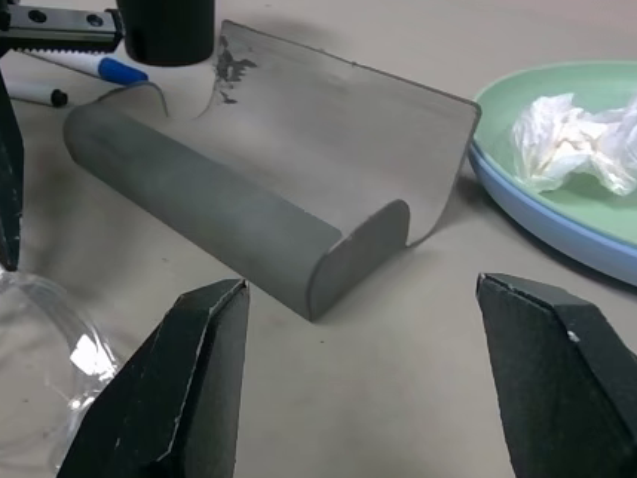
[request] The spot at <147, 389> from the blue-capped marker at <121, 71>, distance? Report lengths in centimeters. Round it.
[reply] 22 cm
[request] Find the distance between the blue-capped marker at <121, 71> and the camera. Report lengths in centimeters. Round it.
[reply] 25 cm
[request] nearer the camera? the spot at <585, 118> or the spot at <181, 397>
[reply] The spot at <181, 397>
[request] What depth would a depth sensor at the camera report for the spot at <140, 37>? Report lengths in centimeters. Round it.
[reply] 27 cm
